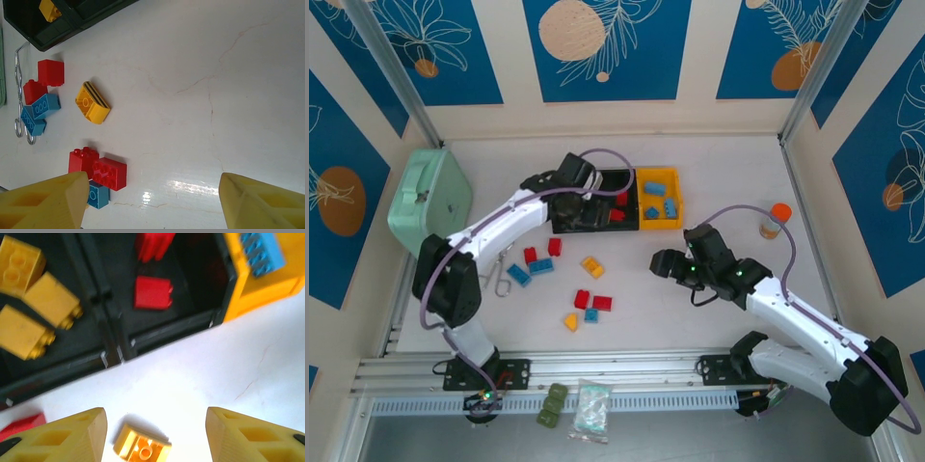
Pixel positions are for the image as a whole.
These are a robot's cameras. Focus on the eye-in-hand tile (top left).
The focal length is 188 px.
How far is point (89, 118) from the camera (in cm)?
27.1
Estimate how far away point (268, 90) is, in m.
0.159
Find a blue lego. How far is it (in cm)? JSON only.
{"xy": [97, 195], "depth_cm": 26.3}
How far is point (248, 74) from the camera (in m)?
0.167
